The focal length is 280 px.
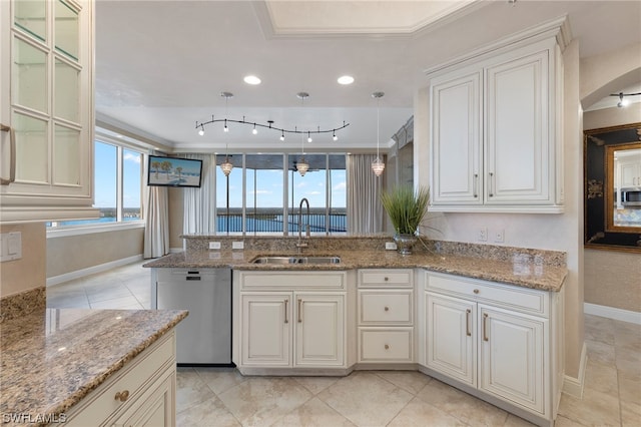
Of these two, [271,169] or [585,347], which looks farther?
[271,169]

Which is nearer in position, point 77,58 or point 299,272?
point 77,58

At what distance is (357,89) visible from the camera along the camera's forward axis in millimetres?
3023

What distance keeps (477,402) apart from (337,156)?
6205mm

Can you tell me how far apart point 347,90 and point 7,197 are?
2.82 metres

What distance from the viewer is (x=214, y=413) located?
1.92m

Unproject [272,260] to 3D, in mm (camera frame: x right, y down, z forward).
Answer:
(-470, 461, 2799)

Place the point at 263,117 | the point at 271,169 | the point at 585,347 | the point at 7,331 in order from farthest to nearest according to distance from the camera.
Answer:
the point at 271,169, the point at 263,117, the point at 585,347, the point at 7,331

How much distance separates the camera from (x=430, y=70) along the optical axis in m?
2.49

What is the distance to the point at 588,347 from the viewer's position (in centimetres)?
275

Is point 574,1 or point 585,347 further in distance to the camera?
point 585,347

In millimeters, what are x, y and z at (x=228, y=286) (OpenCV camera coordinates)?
(-762, 604, 2354)

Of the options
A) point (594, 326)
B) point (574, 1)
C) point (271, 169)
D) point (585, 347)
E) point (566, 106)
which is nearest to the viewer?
point (574, 1)

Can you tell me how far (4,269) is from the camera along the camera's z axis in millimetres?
1159

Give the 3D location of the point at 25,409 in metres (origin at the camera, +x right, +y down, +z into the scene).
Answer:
(-0.69, 0.46, 0.67)

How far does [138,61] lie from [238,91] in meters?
0.93

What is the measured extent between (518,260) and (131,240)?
7141 mm

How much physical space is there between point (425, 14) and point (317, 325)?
7.99ft

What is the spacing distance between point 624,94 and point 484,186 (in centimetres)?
223

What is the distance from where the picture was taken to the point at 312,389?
215 cm

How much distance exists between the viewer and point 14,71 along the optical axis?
0.90 meters

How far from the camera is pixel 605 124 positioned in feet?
10.9

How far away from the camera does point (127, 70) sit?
8.80ft
